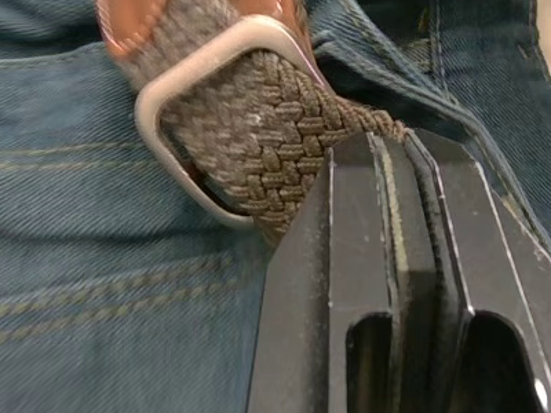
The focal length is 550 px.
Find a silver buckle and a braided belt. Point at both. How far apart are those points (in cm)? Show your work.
Silver buckle: at (256, 33), depth ≈ 10.1 cm
Braided belt: at (241, 116), depth ≈ 10.5 cm
Gap in the image plane ≈ 1.6 cm
Depth gap = 10.5 - 10.1 = 0.4 cm
Total distance = sqrt(gap in the image plane^2 + depth gap^2) = sqrt(1.6^2 + 0.4^2) = 1.6 cm
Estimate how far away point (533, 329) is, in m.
0.057
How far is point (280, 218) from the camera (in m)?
0.106
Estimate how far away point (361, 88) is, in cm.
12.4
